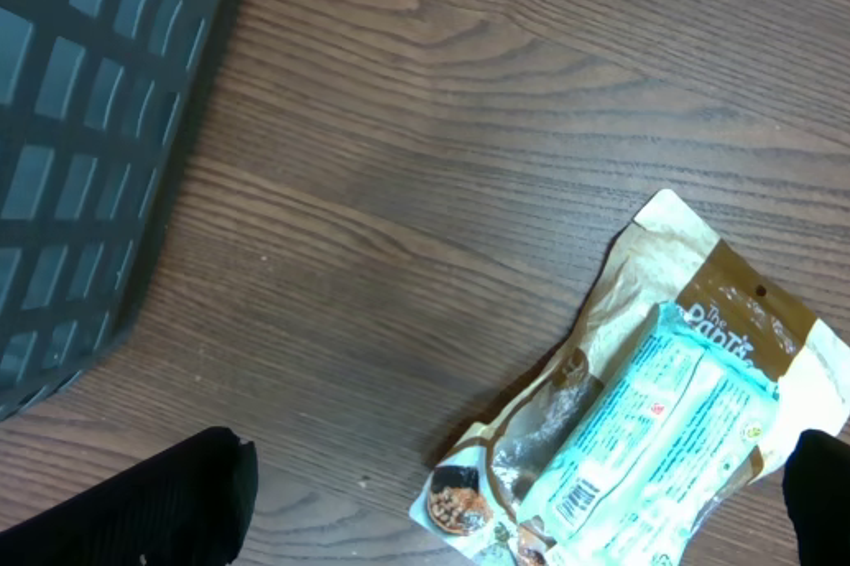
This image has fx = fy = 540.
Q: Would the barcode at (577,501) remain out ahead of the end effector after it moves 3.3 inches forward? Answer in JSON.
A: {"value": true}
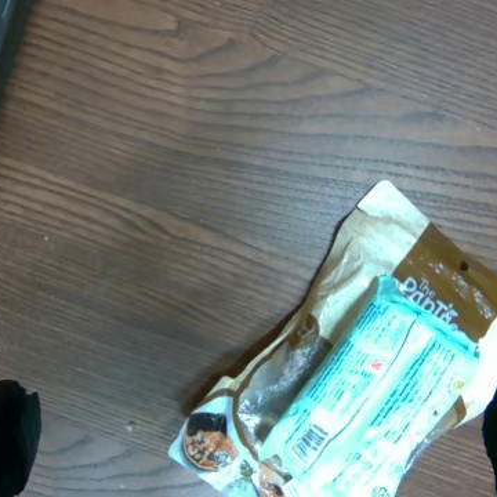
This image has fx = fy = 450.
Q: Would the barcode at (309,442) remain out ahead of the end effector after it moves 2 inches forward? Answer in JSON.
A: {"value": true}
